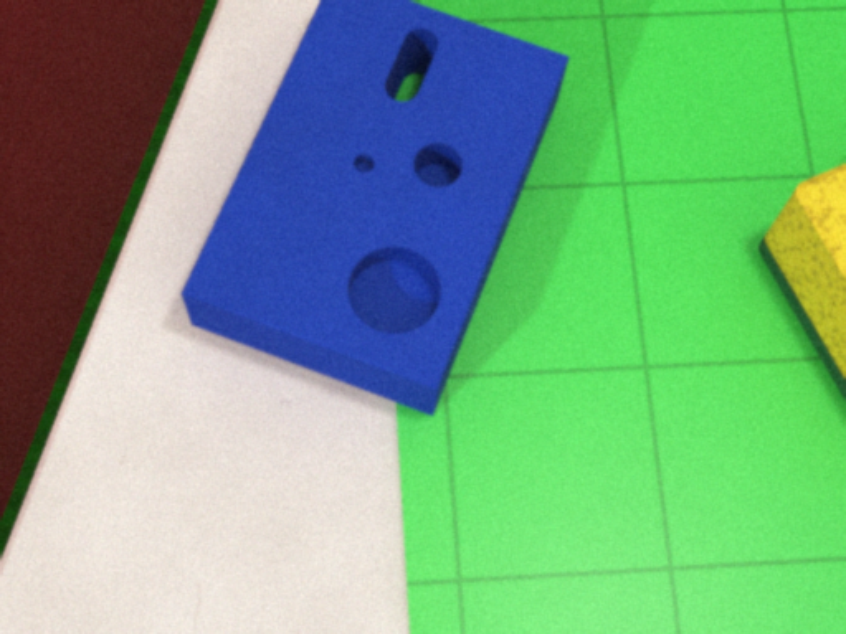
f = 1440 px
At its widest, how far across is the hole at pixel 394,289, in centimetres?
2.3
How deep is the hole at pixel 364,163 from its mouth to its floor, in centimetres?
0.5
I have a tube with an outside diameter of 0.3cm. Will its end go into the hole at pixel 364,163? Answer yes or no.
yes
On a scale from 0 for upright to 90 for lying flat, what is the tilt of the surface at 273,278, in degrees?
90
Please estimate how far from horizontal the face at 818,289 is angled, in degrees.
90
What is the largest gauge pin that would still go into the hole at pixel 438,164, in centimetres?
1.2
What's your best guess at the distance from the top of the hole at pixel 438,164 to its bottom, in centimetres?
1.2
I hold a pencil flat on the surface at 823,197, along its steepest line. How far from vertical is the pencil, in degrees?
90
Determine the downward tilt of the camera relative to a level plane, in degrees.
70
